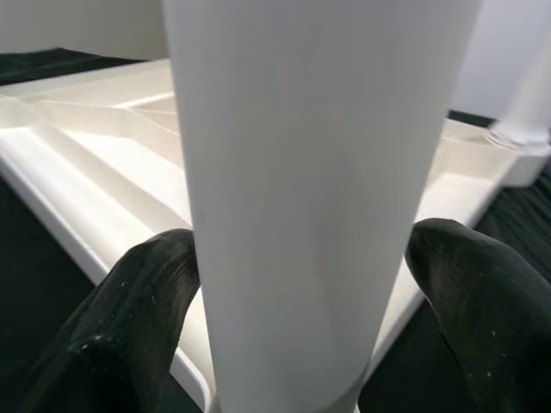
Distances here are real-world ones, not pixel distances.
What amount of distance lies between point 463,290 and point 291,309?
0.036m

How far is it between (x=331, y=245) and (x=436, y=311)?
42 millimetres

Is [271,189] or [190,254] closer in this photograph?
[271,189]

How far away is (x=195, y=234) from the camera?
0.072m

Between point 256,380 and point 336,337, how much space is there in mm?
24

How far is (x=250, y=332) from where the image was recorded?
0.242 ft

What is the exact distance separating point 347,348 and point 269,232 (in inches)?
1.48

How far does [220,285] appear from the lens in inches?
2.77

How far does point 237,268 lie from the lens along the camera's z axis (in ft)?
0.218

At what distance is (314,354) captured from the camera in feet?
0.252

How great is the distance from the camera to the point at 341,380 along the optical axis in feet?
0.278

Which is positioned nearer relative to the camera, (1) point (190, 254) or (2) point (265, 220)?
(2) point (265, 220)

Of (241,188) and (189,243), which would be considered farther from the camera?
(189,243)

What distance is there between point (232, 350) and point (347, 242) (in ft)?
0.137

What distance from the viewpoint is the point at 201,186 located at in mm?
64

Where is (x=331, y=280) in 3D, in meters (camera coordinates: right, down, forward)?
(0.011, 0.015, 0.066)

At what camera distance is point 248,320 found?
0.071 meters

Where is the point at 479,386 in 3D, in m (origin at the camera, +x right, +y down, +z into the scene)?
(0.038, 0.034, 0.065)

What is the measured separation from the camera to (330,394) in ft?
0.282

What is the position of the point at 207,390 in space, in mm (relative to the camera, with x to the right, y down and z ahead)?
(-21, 58, 108)
